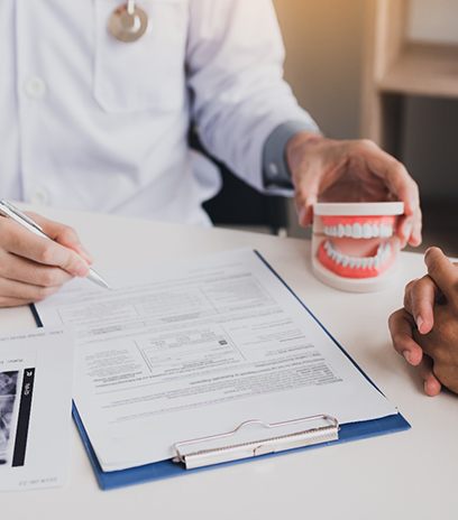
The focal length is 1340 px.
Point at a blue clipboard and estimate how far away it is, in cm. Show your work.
Location: (179, 470)
Opposite edges: (91, 456), (401, 416)
Apparent size = √((401 − 91)² + (456 − 416)²) = 313 px
Physical size ≈ 21.2 cm
Depth = focal length × physical size / apparent size = 1340 × 21.2 / 313 = 90.8 cm
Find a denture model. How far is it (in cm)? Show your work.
Location: (355, 244)
Opposite edges: (337, 288), (373, 203)
Apparent size = √((373 − 337)² + (288 − 203)²) = 92 px
Physical size ≈ 7.8 cm
Depth = focal length × physical size / apparent size = 1340 × 7.8 / 92 = 113.6 cm
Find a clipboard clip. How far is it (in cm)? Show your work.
Location: (257, 446)
Opposite edges: (174, 456), (338, 425)
Apparent size = √((338 − 174)² + (456 − 425)²) = 167 px
Physical size ≈ 11.5 cm
Depth = focal length × physical size / apparent size = 1340 × 11.5 / 167 = 92.3 cm
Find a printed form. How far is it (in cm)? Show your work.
Location: (200, 358)
Opposite edges: (45, 324), (385, 398)
Apparent size = √((385 − 45)² + (398 − 324)²) = 348 px
Physical size ≈ 26.3 cm
Depth = focal length × physical size / apparent size = 1340 × 26.3 / 348 = 101.3 cm
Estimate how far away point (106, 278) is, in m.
1.14
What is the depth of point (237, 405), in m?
0.96
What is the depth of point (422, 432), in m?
0.95
